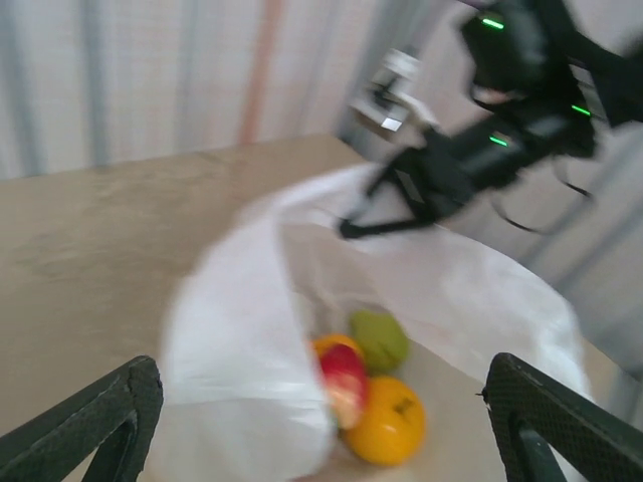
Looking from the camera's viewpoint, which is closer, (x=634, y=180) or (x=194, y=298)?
(x=194, y=298)

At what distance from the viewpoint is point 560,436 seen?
6.8cm

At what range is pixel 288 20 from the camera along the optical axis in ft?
2.119

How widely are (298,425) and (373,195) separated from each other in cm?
19.7

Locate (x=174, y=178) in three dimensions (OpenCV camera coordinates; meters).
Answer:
(-0.228, -0.096, 0.622)

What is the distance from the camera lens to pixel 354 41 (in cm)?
77.8

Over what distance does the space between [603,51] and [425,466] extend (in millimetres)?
396

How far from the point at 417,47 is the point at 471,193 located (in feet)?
2.092

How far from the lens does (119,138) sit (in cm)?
58.0

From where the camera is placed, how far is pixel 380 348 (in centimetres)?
43.5

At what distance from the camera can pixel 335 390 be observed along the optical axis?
336 millimetres

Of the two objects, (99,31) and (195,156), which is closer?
(99,31)

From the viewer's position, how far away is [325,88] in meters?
0.811

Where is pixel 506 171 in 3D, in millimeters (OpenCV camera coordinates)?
(139, -49, 286)

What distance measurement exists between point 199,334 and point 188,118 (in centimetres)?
55.3

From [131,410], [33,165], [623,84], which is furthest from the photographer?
[33,165]

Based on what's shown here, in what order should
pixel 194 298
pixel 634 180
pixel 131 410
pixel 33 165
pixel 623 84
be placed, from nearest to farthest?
pixel 131 410
pixel 194 298
pixel 623 84
pixel 33 165
pixel 634 180

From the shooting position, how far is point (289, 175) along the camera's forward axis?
731mm

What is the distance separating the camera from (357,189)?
31.3 centimetres

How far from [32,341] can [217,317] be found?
12.29 inches

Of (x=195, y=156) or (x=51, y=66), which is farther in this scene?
(x=195, y=156)

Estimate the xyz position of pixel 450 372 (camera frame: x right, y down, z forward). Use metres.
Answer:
(0.172, 0.173, 0.505)

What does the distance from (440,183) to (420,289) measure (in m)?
0.101
